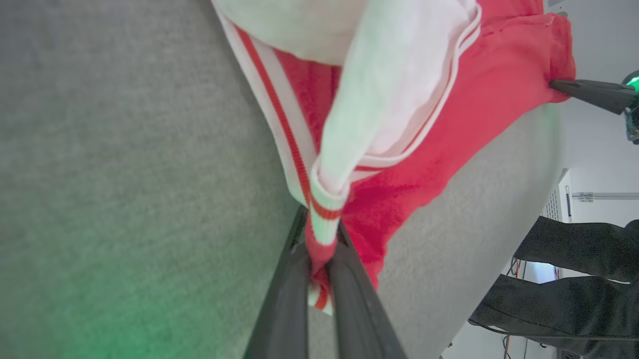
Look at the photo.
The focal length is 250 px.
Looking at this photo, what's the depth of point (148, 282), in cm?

8.8cm

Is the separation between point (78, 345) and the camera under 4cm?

No

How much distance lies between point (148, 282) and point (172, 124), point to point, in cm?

6.0cm

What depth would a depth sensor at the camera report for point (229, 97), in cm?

10.5cm

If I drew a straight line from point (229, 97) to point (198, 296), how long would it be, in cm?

8.3cm

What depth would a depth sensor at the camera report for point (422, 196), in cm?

15.7cm

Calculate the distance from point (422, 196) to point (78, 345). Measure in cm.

17.3cm

